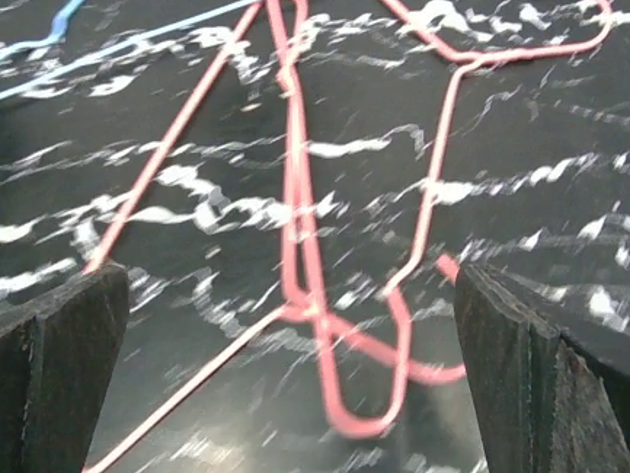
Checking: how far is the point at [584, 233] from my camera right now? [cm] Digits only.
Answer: 30.6
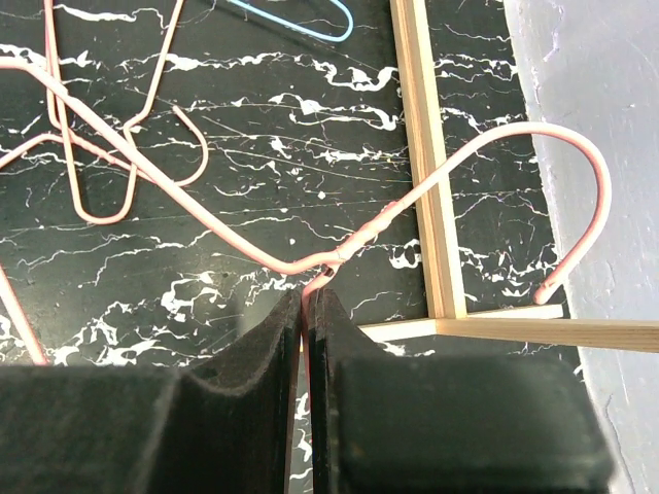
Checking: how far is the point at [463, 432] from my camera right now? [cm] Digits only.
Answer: 3.1
